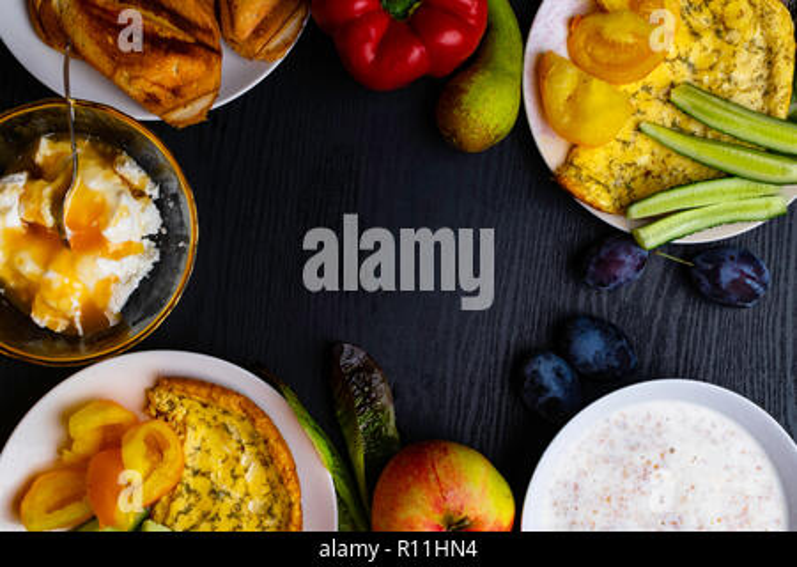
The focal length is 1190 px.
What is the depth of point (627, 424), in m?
0.674
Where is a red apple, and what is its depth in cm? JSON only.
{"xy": [441, 491], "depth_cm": 62.4}
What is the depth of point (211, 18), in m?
0.626
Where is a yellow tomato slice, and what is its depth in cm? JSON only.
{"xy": [615, 46], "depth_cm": 64.3}
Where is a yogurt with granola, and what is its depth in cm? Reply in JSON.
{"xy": [666, 475], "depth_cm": 67.8}
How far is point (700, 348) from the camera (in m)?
0.693
